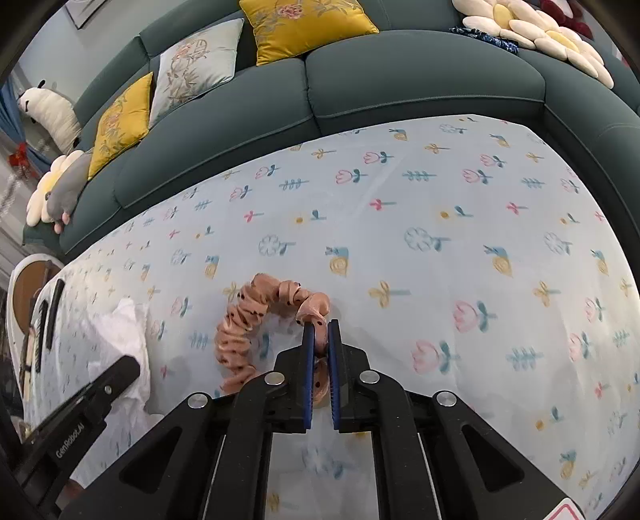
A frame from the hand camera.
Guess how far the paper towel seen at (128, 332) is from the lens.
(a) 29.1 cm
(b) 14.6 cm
b
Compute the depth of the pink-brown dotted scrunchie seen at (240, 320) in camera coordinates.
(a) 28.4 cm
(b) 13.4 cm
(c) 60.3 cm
b
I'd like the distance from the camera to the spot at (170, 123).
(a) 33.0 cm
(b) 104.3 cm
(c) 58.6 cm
c
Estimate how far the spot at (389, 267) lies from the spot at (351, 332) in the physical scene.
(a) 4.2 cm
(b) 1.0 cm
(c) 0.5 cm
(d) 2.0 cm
a
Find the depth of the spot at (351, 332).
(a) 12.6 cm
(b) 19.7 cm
a
